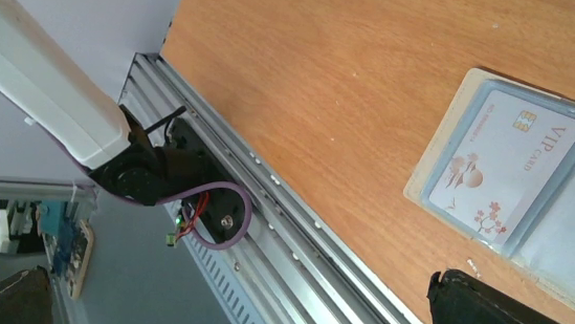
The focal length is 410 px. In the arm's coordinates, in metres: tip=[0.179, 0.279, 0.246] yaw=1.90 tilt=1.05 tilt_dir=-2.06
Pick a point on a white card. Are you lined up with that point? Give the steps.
White card: pixel (515, 143)
Going straight down, the gripper lands at: (543, 262)
Gap right in the picture ~ -0.002 m
Gap up in the picture ~ 0.071 m
Picture right, in the arm's axes = (cos(yaw), sin(yaw)) = (cos(1.90), sin(1.90)) = (-0.323, 0.946)
Picture up, in the arm's axes = (-sin(yaw), cos(yaw)) = (-0.946, -0.323)
Move = gap right * picture right + gap up * picture up = -0.002 * (-0.323, 0.946) + 0.071 * (-0.946, -0.323) = (-0.067, -0.025) m
Target = tip + move = (0.179, 0.279) + (-0.067, -0.025) = (0.112, 0.254) m
Distance to move = sqrt((-0.067)**2 + (-0.025)**2) = 0.072 m
Lined up (within 0.02 m)? 0.072 >= 0.02, so no
